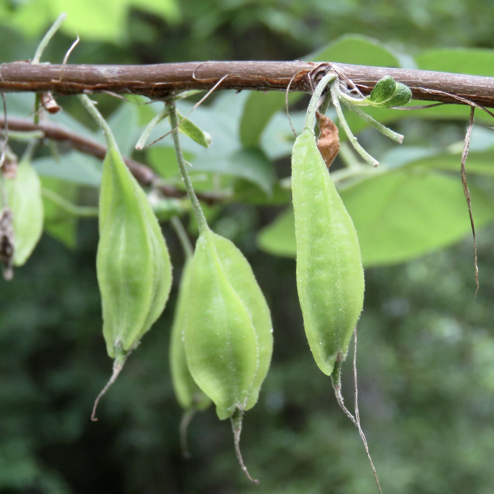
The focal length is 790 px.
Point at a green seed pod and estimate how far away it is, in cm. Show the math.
Location: (126, 258)
Endpoints: (84, 95), (94, 418)
Apparent size = √((94 - 84)² + (418 - 95)²) = 323 px
Real size ≈ 5.4 cm
Depth = focal length × real size / apparent size = 790 × 5.4 / 323 = 13.2 cm
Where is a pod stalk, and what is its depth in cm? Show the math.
Location: (236, 441)
Endpoints: (234, 411), (250, 481)
Apparent size = √((250 - 234)² + (481 - 411)²) = 72 px
Real size ≈ 1.1 cm
Depth = focal length × real size / apparent size = 790 × 1.1 / 72 = 12.1 cm
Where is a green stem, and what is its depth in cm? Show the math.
Location: (185, 172)
Endpoints: (167, 102), (203, 232)
Apparent size = √((203 - 167)² + (232 - 102)²) = 135 px
Real size ≈ 2.2 cm
Depth = focal length × real size / apparent size = 790 × 2.2 / 135 = 12.9 cm
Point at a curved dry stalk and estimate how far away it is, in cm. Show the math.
Location: (467, 193)
Endpoints: (470, 107), (475, 297)
Apparent size = √((475 - 470)² + (297 - 107)²) = 190 px
Real size ≈ 2.8 cm
Depth = focal length × real size / apparent size = 790 × 2.8 / 190 = 11.6 cm
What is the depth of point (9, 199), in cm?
17.4
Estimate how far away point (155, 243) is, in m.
0.14
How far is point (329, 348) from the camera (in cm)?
11.5
